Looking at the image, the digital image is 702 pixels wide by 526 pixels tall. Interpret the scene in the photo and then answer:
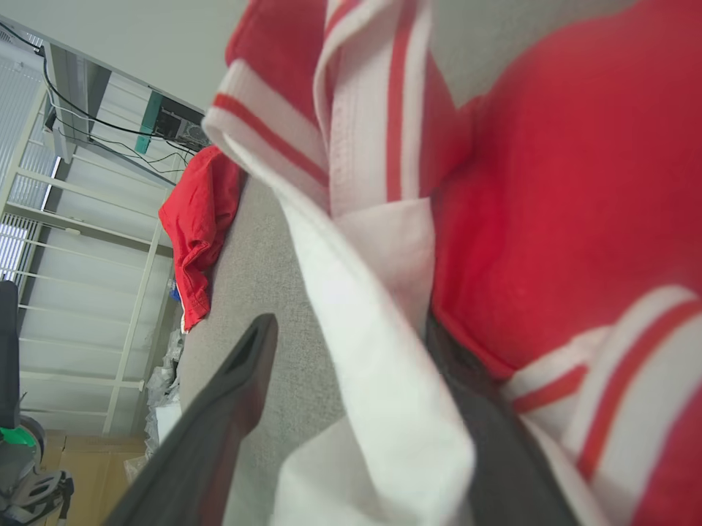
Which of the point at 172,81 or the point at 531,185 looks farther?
the point at 172,81

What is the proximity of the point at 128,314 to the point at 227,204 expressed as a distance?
6.942 ft

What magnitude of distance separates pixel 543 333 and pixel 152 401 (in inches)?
76.54

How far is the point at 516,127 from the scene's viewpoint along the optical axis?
95mm

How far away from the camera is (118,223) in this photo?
2094 millimetres

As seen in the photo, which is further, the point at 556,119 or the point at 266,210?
the point at 266,210

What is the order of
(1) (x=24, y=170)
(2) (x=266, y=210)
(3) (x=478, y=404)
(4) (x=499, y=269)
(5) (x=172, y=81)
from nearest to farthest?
1. (3) (x=478, y=404)
2. (4) (x=499, y=269)
3. (2) (x=266, y=210)
4. (5) (x=172, y=81)
5. (1) (x=24, y=170)

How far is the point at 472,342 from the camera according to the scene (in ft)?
0.296

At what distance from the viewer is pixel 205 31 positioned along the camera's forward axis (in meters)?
0.778

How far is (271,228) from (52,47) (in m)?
1.117

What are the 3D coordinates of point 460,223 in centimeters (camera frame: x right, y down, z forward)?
(3.1, -1.1, 10.3)

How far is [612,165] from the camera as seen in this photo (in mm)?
77

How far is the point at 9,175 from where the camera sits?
5.977ft

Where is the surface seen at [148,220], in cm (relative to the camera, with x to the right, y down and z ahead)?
(-121.8, -25.6, 216.5)

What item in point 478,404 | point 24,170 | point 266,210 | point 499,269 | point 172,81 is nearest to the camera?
point 478,404

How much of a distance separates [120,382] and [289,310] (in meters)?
2.328

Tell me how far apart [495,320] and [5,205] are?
8.325ft

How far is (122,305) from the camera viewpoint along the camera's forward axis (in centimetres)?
205.9

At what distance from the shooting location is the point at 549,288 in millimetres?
83

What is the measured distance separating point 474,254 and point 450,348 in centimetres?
2.7

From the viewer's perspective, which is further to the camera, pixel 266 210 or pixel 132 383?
pixel 132 383

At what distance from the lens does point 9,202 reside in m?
1.835

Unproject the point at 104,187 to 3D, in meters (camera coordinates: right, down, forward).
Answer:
(-1.420, -0.435, 2.074)
